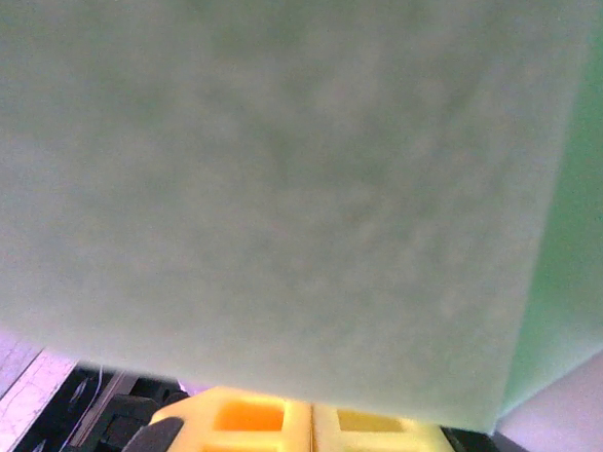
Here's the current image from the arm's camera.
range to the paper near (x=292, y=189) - 0.053 meters.
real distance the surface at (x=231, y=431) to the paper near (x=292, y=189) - 0.038 meters.
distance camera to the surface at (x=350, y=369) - 0.063 meters.
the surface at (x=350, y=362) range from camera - 0.062 meters.
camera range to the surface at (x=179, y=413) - 0.066 meters.
